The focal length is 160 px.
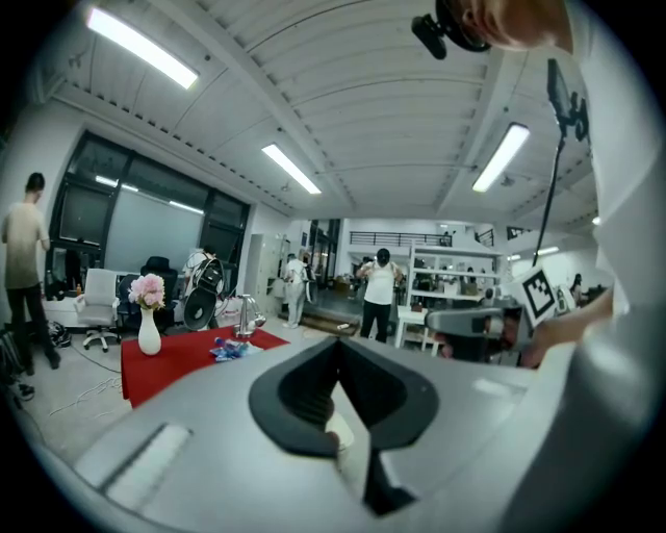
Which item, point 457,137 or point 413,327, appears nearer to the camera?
point 457,137

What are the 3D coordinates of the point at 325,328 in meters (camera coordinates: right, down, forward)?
(-0.202, 1.360, 2.968)

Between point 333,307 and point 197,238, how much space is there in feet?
11.847

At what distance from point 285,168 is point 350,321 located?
9.981 feet

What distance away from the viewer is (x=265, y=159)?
2.169 meters

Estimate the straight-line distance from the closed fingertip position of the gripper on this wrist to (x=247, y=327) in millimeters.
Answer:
982

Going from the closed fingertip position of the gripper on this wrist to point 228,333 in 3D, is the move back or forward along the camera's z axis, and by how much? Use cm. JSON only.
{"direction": "forward", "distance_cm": 67.8}

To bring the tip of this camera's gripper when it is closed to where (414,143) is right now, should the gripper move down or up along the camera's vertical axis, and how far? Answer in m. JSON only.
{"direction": "up", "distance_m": 1.520}

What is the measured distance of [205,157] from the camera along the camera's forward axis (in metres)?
1.902

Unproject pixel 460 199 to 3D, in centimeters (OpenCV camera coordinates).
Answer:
(259.3, -126.3, 262.9)

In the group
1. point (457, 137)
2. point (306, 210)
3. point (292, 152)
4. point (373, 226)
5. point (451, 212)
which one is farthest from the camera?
point (373, 226)

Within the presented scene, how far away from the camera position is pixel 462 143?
1324mm

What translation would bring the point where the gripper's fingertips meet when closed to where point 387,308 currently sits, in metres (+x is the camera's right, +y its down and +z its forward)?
(0.723, 0.626, 1.971)

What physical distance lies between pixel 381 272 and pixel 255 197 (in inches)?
119.38

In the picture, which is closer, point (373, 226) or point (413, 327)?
point (413, 327)

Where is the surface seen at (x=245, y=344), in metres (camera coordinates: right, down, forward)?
(-0.416, 0.387, 0.614)

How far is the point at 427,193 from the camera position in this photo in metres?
2.666

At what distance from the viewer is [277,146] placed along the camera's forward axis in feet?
4.697

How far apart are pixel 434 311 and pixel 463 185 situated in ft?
10.611

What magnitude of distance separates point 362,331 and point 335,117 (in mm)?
2743

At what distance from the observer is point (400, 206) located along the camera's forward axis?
3.352m

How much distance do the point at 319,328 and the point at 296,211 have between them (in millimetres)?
3198

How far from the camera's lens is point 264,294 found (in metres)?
3.161

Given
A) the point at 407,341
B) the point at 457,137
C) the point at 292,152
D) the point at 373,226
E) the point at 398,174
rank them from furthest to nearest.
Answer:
the point at 373,226, the point at 407,341, the point at 398,174, the point at 292,152, the point at 457,137

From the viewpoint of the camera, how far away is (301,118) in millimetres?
1381

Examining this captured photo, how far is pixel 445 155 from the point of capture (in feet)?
5.327

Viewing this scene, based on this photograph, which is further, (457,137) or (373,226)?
(373,226)
